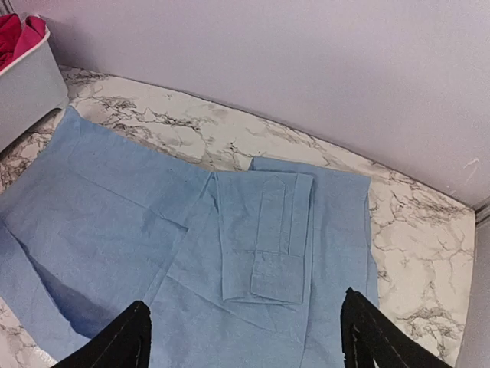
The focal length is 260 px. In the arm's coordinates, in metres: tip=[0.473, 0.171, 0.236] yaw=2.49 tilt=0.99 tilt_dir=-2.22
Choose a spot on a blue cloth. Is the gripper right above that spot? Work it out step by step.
Blue cloth: pixel (242, 261)
Where the gripper would land: (241, 321)
Gap right in the picture ≈ 0.003 m
Gap up in the picture ≈ 0.077 m
Picture right, in the arm's axes = (cos(yaw), sin(yaw)) = (cos(2.49), sin(2.49)) = (-0.795, 0.606)
Picture up, in the arm's axes = (-sin(yaw), cos(yaw)) = (-0.606, -0.795)
Move = gap right × picture right + gap up × picture up = 0.003 × (-0.795, 0.606) + 0.077 × (-0.606, -0.795) = (-0.049, -0.059) m
Goal = tip + move = (0.473, 0.171) + (-0.049, -0.059) = (0.424, 0.112) m
Distance to move = √((-0.049)² + (-0.059)²) = 0.077 m
Lined up (within 0.02 m)? 0.077 ≥ 0.02, so no
